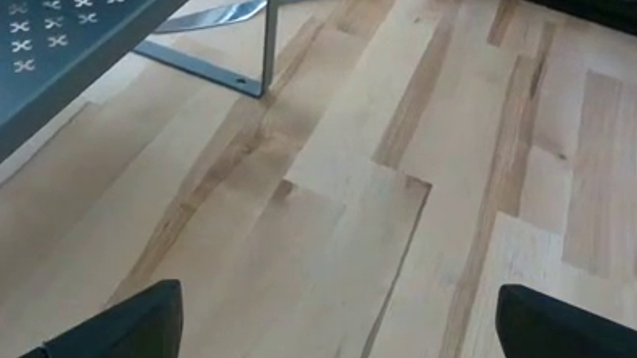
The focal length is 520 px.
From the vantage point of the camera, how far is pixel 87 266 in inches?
10.58

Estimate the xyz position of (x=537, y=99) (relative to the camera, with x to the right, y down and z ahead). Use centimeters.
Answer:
(17.0, -6.2, 41.9)

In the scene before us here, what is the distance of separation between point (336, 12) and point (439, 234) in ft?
0.770

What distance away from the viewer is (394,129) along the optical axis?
1.224 feet

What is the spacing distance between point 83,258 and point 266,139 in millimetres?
138

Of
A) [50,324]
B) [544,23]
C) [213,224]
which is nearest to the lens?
[50,324]

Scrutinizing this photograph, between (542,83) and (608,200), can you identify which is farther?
(542,83)

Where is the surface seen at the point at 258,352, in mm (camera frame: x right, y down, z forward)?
(-30, 86, 252)

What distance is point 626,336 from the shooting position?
8.1 centimetres

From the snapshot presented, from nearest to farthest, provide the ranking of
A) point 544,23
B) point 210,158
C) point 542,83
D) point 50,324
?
1. point 50,324
2. point 210,158
3. point 542,83
4. point 544,23

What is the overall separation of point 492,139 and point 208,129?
200mm

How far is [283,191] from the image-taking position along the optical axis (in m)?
0.322

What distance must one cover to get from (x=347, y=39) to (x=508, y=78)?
13.4 centimetres

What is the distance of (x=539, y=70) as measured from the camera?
0.445m

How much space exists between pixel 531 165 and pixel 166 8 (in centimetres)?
26.8

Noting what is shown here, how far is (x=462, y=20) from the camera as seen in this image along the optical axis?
479 millimetres

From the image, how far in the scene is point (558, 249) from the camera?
1.061 feet

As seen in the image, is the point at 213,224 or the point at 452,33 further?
the point at 452,33

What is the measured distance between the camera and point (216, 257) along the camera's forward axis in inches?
11.19

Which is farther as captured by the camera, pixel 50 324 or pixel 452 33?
pixel 452 33

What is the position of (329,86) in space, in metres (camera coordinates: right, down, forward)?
(0.008, -0.068, 0.394)

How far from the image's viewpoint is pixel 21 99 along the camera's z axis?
6.14 inches

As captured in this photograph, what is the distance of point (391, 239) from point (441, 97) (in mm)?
144
